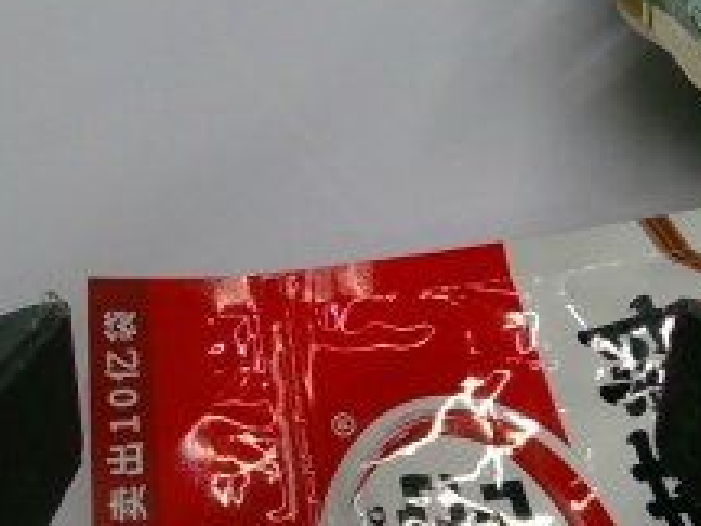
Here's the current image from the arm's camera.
<question>More than 30 centimetres between the camera and the packet at (417, 475)? True or false?</question>
<answer>false</answer>
<question>Which is nearer in depth, the point at (423, 261) or the point at (679, 95)?</question>
<answer>the point at (423, 261)</answer>
<question>How far is the point at (66, 115) to the packet at (417, 475)? No need to be exact. Spell it out.</question>
<answer>sixteen centimetres</answer>
<question>What's the distance to the point at (459, 254) from the camera position? No need to be exact. Spell it out.</question>
<answer>eighteen centimetres</answer>
<question>Depth of the point at (160, 504) from the viewer? No need to be exact. Spell it out.</question>
<answer>fourteen centimetres</answer>
